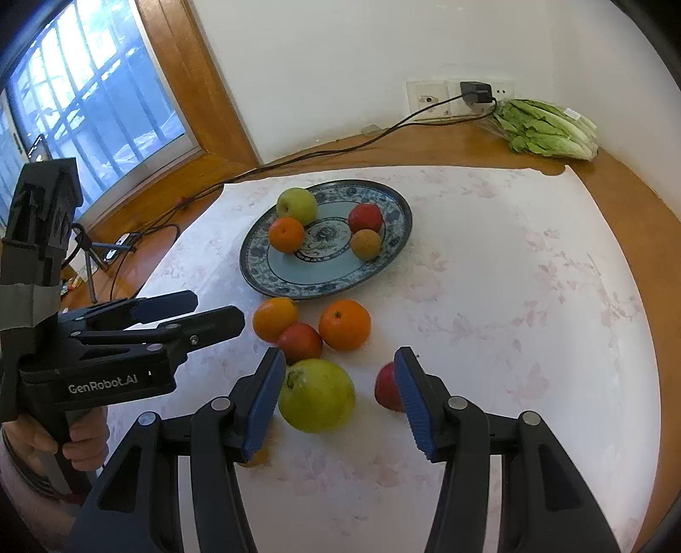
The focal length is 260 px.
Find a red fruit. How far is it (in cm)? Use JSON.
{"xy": [365, 217], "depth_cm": 22.9}
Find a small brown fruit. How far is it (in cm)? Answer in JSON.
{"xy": [365, 244], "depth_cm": 21.4}
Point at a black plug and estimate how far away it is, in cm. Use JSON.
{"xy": [476, 92], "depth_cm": 33.6}
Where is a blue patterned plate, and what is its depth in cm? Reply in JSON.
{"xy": [272, 272], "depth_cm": 24.7}
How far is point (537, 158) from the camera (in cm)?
29.2
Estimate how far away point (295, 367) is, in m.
0.14
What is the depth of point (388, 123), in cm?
45.8
